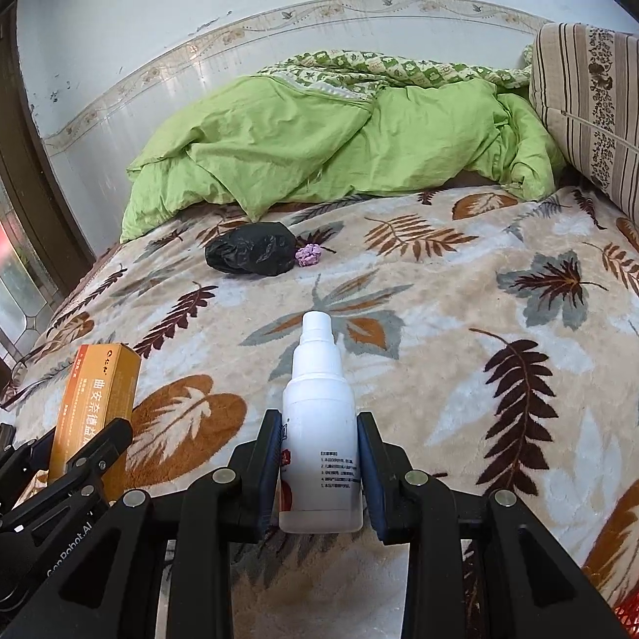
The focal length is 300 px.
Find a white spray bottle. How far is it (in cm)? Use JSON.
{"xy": [322, 443], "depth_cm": 10.3}
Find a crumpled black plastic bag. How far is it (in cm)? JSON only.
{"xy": [250, 248], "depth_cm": 35.0}
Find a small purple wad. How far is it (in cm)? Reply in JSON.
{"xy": [309, 256], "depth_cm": 37.5}
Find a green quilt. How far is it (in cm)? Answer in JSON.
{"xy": [322, 138], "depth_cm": 49.4}
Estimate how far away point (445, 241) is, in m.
0.36
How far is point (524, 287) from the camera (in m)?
0.26
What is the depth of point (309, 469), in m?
0.10
